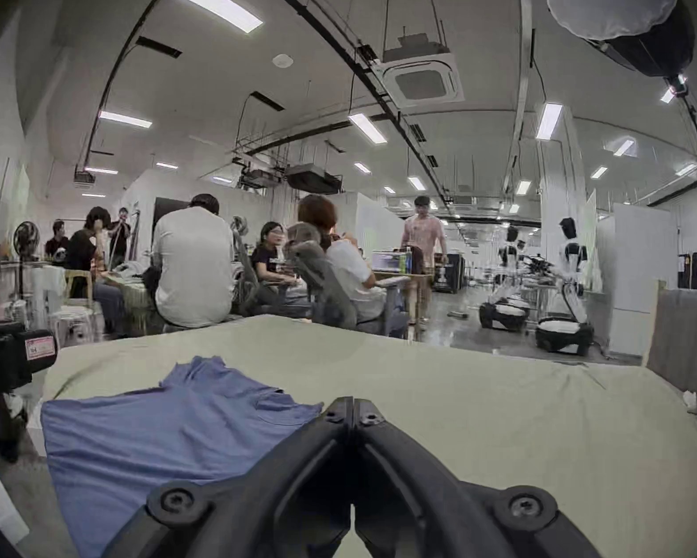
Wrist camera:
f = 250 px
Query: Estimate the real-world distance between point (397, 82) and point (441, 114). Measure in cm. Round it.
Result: 325 cm
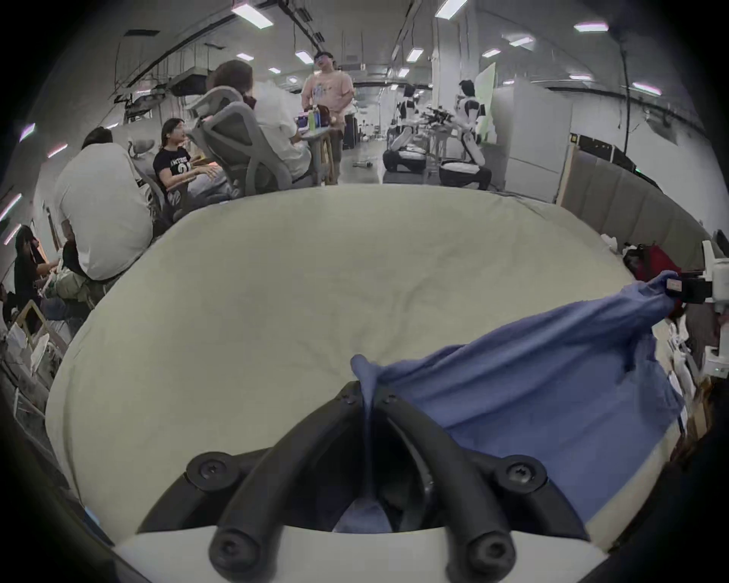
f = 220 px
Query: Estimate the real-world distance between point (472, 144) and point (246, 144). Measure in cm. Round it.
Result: 280 cm
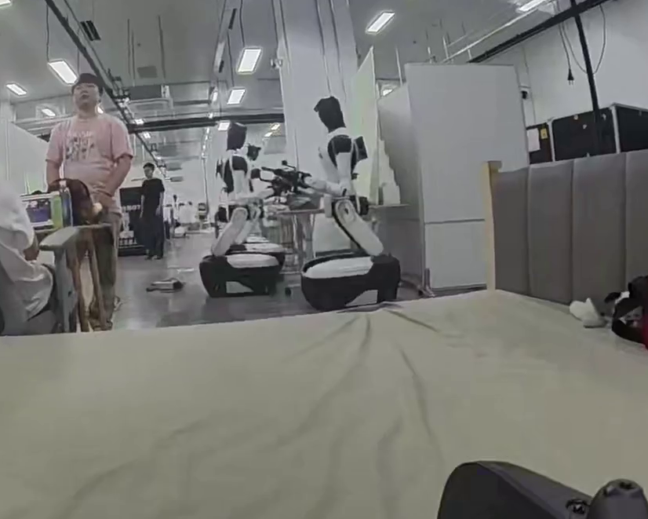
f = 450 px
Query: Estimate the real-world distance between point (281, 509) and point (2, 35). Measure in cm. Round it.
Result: 796 cm
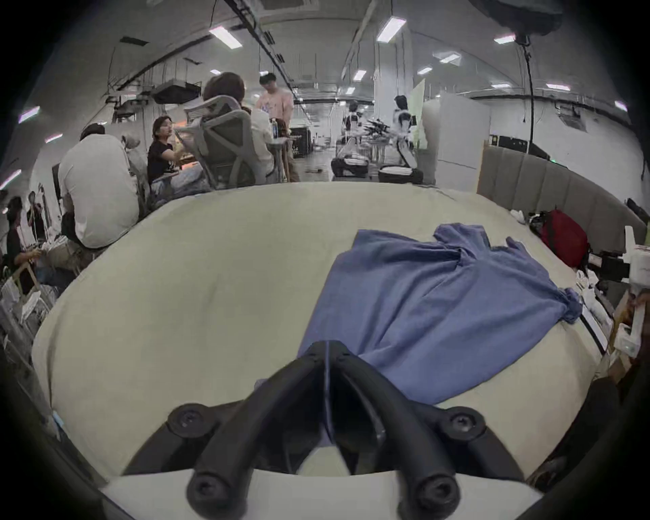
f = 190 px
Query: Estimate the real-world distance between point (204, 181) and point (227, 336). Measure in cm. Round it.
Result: 124 cm
